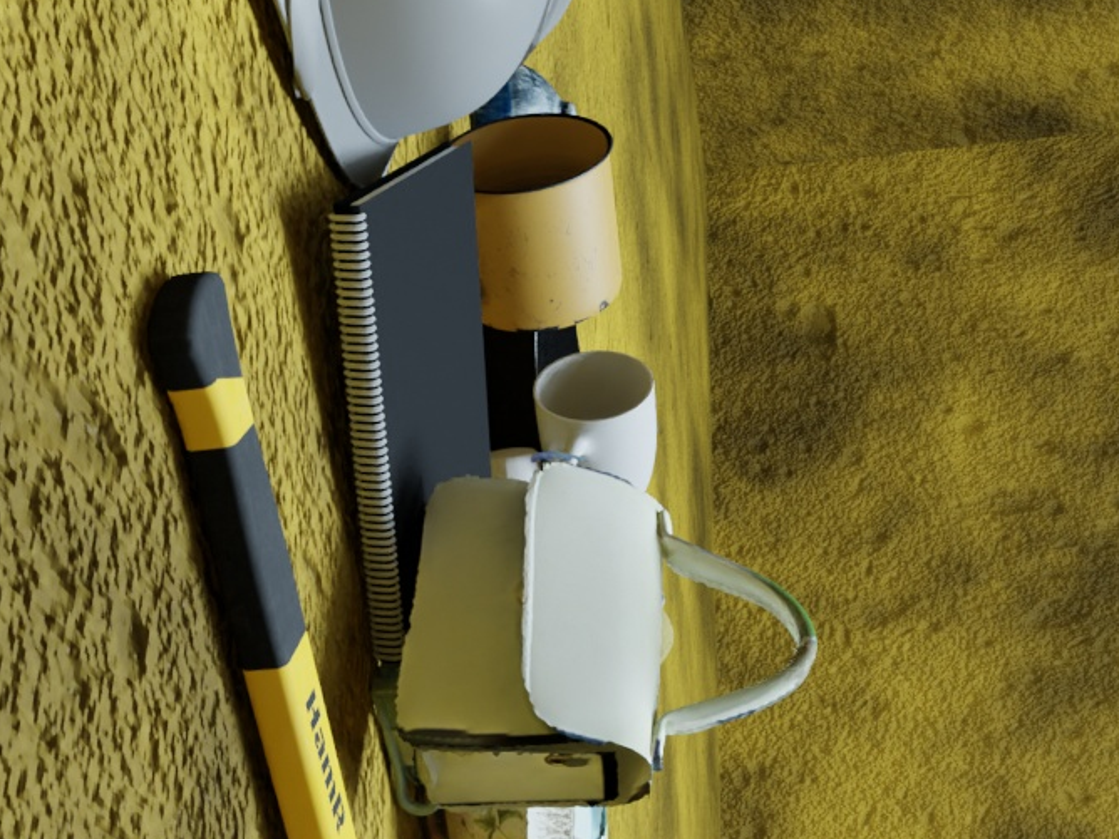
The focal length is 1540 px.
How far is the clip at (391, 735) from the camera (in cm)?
71.6
